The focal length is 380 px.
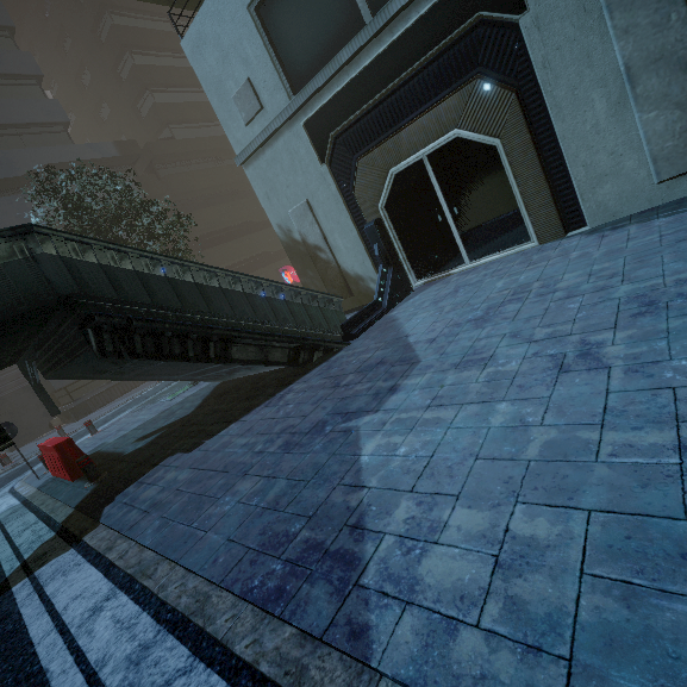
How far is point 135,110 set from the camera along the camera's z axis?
101 ft

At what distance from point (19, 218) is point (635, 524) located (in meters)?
27.9

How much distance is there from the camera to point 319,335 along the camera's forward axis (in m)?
8.50

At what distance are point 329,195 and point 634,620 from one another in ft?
37.7

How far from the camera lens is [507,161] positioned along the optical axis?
8.49 metres

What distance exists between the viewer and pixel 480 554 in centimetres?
232

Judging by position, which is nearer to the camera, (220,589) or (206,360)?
(220,589)

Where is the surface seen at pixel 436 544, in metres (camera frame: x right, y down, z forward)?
(0.60, 1.30, 2.52)

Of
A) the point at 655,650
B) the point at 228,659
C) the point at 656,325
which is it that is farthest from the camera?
the point at 656,325

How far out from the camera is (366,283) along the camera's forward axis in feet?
40.3

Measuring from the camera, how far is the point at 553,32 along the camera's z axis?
23.4ft

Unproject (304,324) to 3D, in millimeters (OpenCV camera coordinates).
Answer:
(-883, -440, 8413)

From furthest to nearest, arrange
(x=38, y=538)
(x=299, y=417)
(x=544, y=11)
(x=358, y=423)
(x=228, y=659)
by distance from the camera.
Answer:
(x=544, y=11), (x=38, y=538), (x=299, y=417), (x=358, y=423), (x=228, y=659)

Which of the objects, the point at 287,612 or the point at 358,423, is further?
the point at 358,423

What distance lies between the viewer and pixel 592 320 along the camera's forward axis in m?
4.35

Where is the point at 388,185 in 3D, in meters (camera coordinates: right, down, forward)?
(1.23, -4.37, 10.34)

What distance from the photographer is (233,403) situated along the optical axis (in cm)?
845

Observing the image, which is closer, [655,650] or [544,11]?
[655,650]

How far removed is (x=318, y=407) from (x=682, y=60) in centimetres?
840

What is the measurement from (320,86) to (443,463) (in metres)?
10.5

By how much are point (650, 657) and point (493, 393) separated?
2459 millimetres

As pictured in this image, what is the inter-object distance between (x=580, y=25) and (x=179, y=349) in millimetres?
9302

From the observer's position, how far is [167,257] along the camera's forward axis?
625 cm
